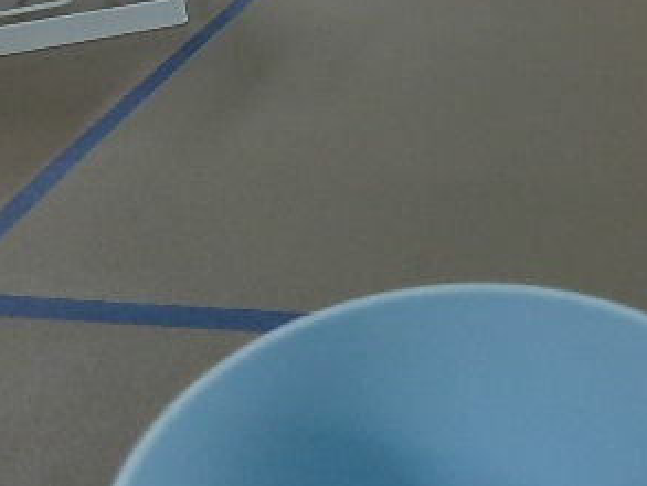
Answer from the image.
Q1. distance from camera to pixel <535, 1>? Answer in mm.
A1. Close to 502 millimeters.

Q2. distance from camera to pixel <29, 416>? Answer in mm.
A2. Close to 271 millimeters.

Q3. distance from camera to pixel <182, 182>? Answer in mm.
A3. Close to 370 millimeters.

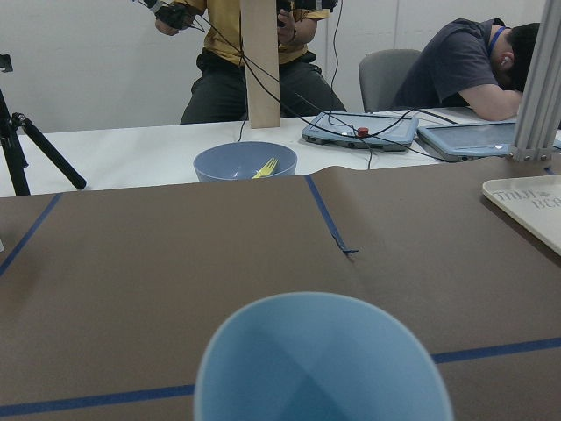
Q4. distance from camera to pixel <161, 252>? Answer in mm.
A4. Close to 497 millimeters.

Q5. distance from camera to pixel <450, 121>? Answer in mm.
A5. Close to 1220 millimeters.

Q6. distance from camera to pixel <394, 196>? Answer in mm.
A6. Close to 610 millimeters.

